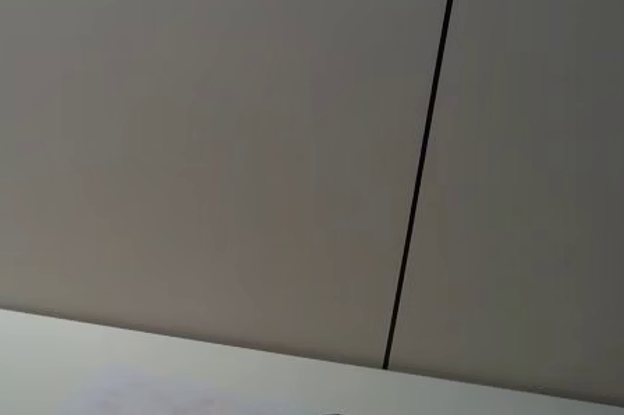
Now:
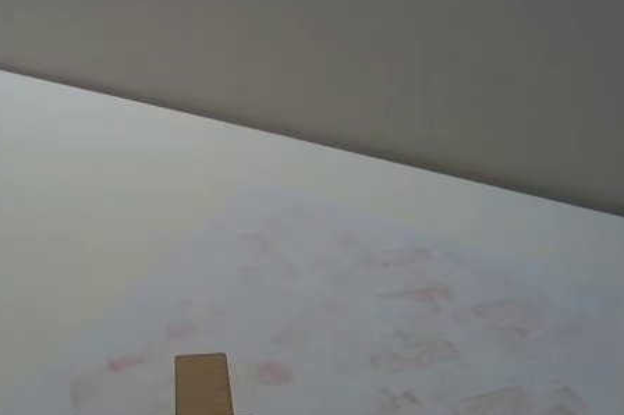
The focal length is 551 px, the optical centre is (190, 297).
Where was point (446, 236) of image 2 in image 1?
[227, 388]
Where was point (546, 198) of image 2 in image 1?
[297, 356]
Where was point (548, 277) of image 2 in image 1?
[286, 408]
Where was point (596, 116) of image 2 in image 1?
[307, 305]
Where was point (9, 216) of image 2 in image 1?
out of view
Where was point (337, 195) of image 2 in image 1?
[159, 368]
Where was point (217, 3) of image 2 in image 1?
[73, 249]
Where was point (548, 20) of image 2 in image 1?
[265, 255]
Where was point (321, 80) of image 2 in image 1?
[146, 292]
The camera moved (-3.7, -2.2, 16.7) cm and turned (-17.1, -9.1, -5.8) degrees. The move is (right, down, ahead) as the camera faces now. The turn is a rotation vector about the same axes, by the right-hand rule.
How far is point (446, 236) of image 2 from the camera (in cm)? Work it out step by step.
Same point in image 1: (227, 388)
Lens distortion: small
Without the rotation = (227, 388) rotated by (17.1, 9.1, 5.8) degrees = (315, 230)
Parallax in x = 315 − 446 = -131 px
Pixels from centre = 315 − 190 = 125 px
Depth = (focal length × move right − pixels from centre × move ahead) ÷ parallax = (551 × (-3.7) − 125 × 16.7) ÷ (-131) = (-2038.7 − 2087.5) ÷ (-131) = -4126.2 ÷ (-131) = 31.5 cm
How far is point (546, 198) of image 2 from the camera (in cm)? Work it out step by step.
Same point in image 1: (297, 356)
Lens distortion: small
Without the rotation = (297, 356) rotated by (17.1, 9.1, 5.8) degrees = (395, 205)
Parallax in x = 395 − 546 = -151 px
Pixels from centre = 395 − 190 = 205 px
Depth = (focal length × move right − pixels from centre × move ahead) ÷ parallax = (551 × (-3.7) − 205 × 16.7) ÷ (-151) = (-2038.7 − 3423.5) ÷ (-151) = -5462.2 ÷ (-151) = 36.2 cm
